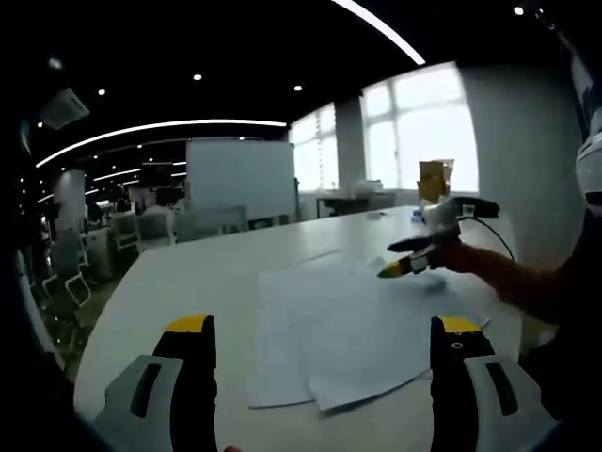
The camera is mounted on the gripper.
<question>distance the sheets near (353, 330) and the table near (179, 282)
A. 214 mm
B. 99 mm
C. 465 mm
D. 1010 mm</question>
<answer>C</answer>
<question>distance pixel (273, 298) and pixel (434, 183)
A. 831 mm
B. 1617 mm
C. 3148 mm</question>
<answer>B</answer>
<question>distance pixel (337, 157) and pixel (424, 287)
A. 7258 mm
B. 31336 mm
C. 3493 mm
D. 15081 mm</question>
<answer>C</answer>
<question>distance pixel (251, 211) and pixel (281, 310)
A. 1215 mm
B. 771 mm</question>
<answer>A</answer>
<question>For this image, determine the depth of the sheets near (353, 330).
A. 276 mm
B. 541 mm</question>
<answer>A</answer>
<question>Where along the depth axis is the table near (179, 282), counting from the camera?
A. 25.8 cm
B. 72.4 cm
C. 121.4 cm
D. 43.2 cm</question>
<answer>D</answer>
